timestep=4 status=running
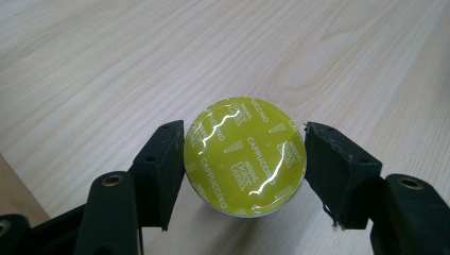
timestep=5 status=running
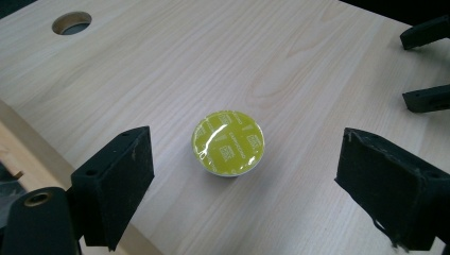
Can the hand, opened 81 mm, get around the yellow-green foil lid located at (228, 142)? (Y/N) Y
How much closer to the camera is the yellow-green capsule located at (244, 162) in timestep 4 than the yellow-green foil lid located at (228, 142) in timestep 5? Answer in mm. 85
